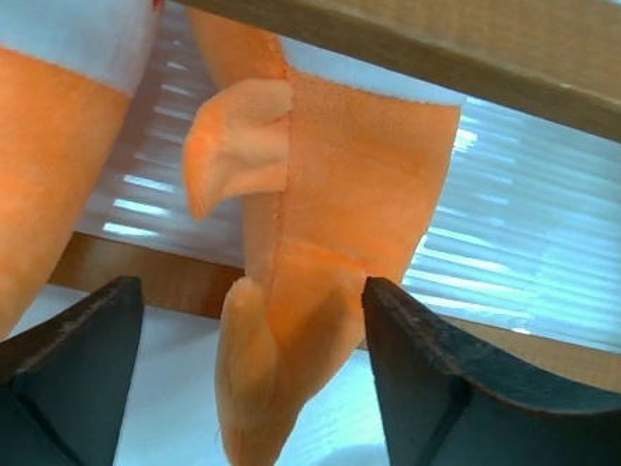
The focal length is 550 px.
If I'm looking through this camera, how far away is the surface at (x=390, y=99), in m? 0.154 metres
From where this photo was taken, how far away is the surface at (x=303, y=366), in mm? 150 millimetres
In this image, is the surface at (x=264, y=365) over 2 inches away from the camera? yes
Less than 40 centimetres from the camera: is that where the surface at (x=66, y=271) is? yes
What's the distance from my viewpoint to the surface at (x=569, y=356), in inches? 9.3 inches
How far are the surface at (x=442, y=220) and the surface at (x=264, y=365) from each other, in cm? 14.2 centimetres
